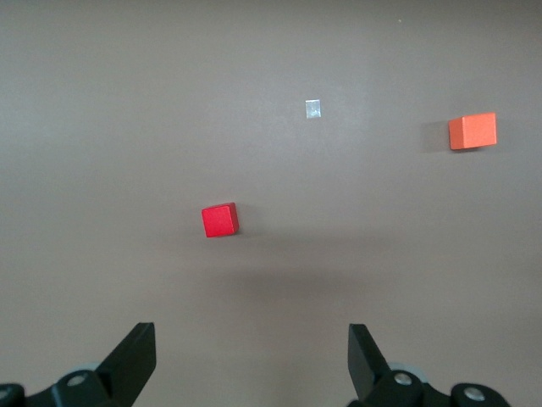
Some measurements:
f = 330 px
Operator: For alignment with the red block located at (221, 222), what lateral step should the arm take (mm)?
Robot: left 78
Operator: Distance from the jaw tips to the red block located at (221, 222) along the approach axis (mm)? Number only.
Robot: 390
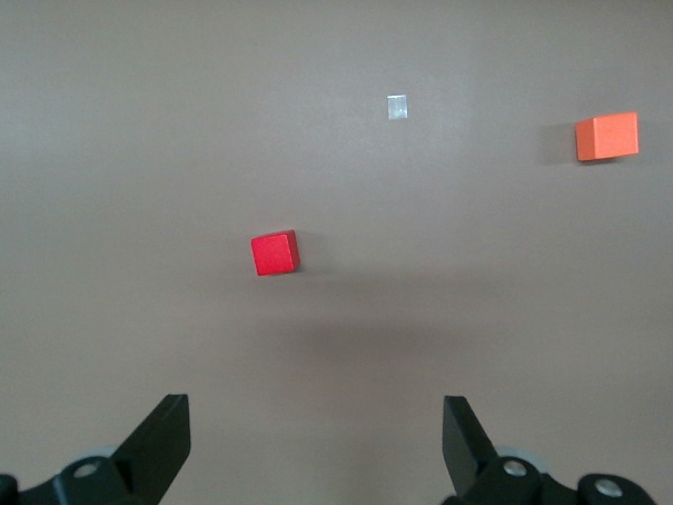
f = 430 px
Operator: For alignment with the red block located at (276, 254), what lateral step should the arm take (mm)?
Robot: left 78
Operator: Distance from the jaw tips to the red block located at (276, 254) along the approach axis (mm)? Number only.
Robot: 392
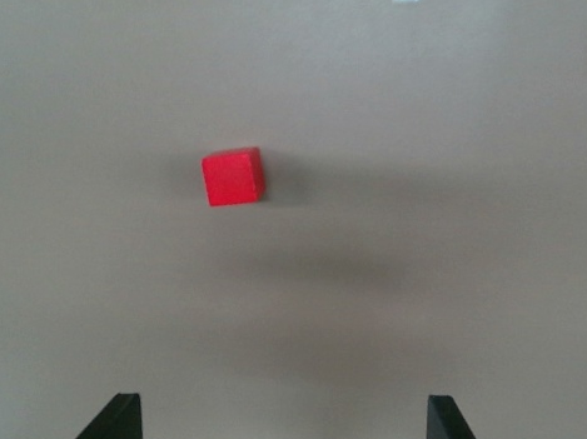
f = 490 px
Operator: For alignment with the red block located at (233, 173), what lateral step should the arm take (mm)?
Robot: left 71
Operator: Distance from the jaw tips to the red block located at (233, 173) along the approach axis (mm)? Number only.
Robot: 316
